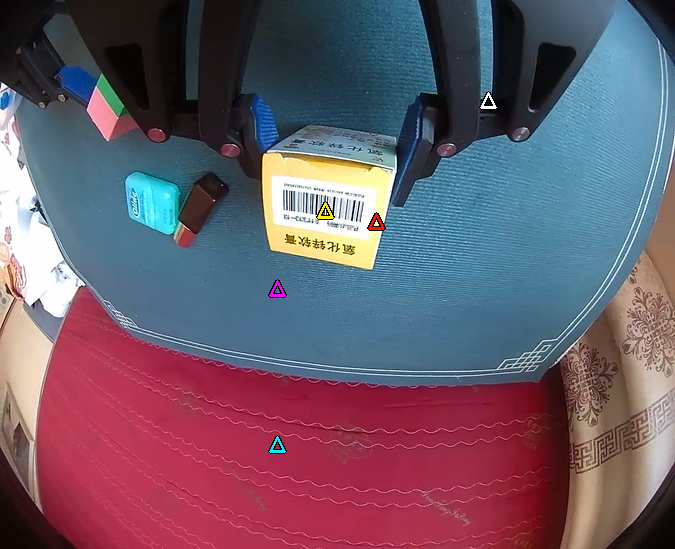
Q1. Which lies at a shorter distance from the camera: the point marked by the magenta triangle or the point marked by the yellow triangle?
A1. the point marked by the yellow triangle

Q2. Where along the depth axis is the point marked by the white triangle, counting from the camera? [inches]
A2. 2.5 inches

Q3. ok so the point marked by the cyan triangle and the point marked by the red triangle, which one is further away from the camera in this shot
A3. the point marked by the cyan triangle

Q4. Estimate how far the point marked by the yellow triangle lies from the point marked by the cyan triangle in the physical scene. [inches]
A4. 15.6 inches

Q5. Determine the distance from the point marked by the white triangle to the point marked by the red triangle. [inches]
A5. 2.3 inches

